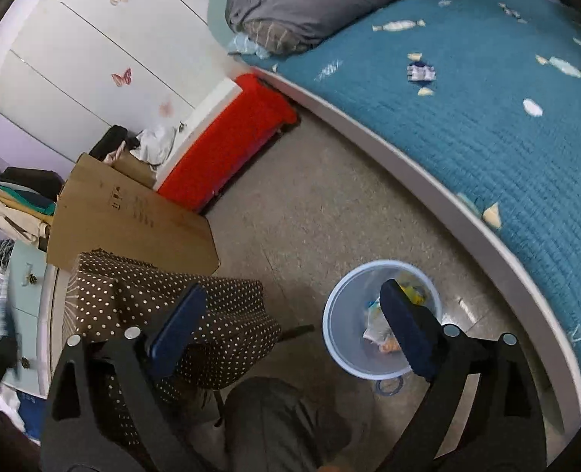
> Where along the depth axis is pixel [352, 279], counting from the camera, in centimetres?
About 49.1 cm.
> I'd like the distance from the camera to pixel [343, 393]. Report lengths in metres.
0.630 m, roughly.
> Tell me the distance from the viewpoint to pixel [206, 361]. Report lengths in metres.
Maybe 0.313 m.
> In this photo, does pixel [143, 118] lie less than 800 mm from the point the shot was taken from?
Nope.
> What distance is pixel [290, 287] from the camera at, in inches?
34.3 in or so.
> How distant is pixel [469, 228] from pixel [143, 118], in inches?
Best guess: 60.0 in.
